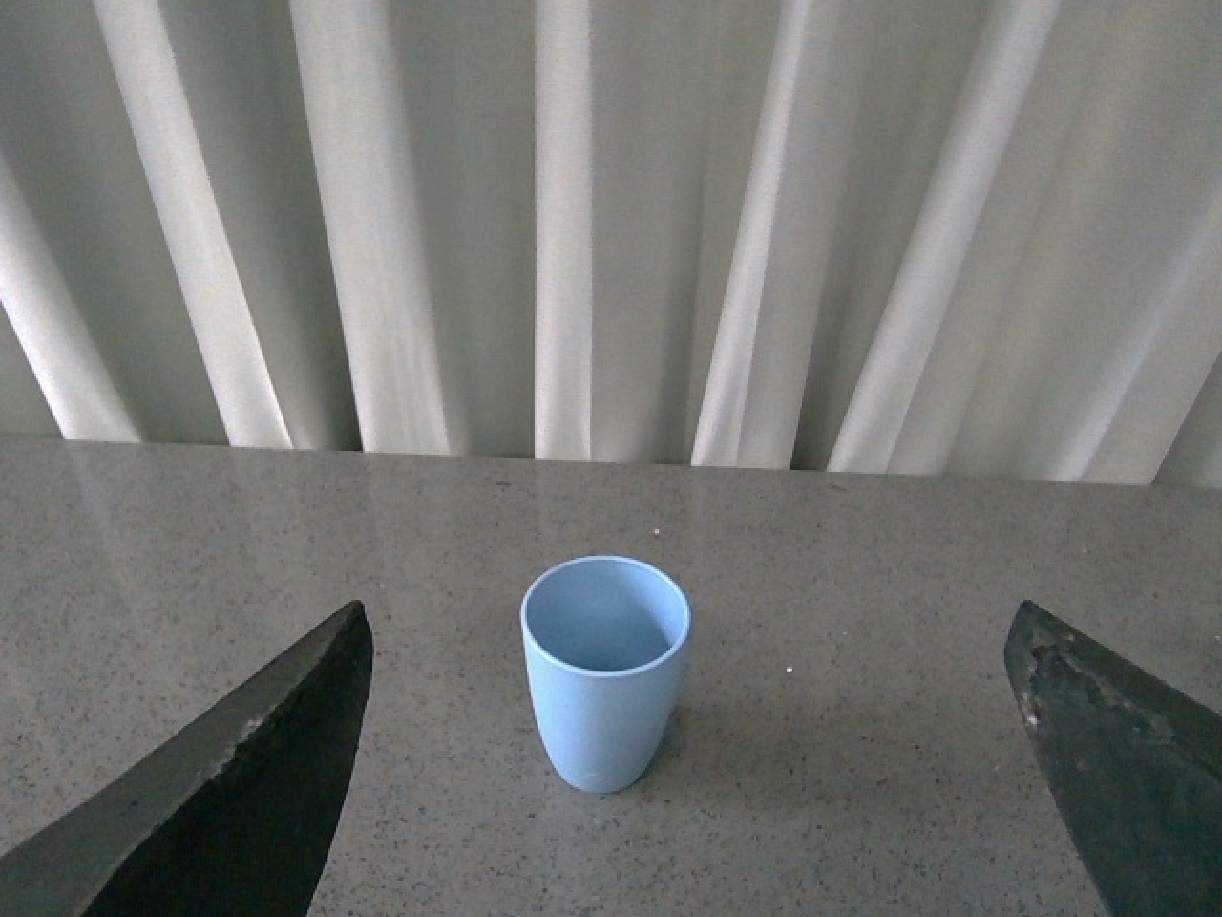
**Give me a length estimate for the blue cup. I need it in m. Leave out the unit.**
0.118

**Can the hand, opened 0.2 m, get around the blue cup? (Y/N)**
Y

